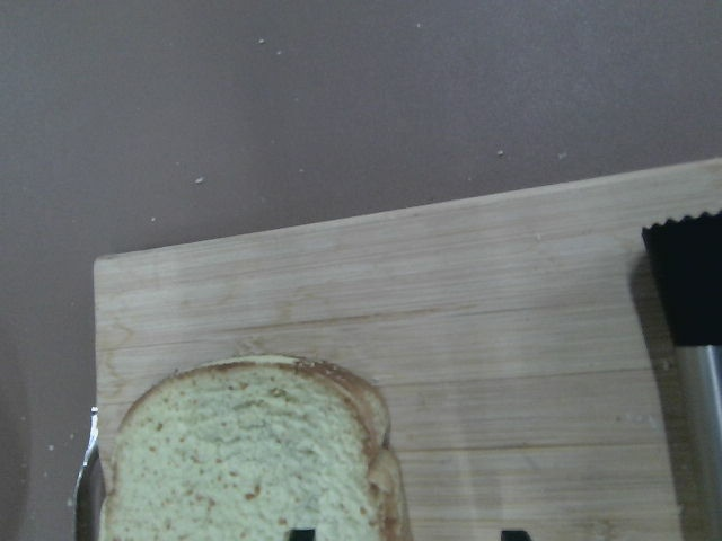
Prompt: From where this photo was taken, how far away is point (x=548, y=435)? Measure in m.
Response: It's 0.170 m away.

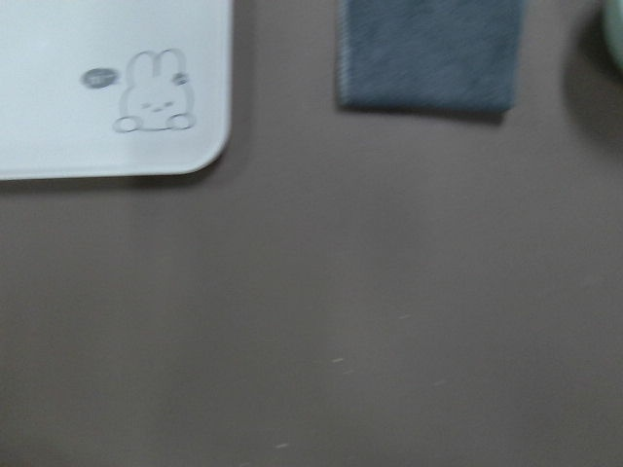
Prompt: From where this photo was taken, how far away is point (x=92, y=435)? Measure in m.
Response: It's 0.325 m away.

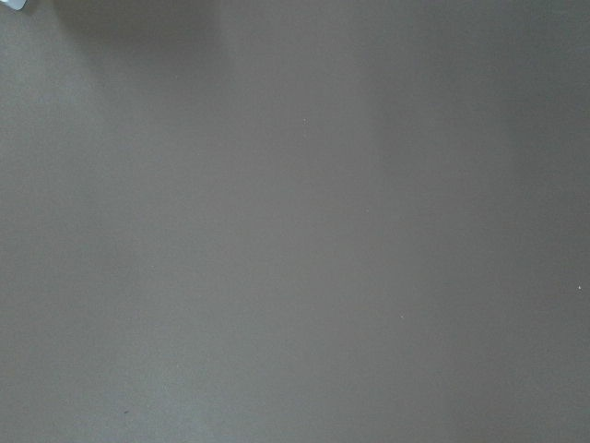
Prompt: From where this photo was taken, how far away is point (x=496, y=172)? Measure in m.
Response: It's 0.316 m away.

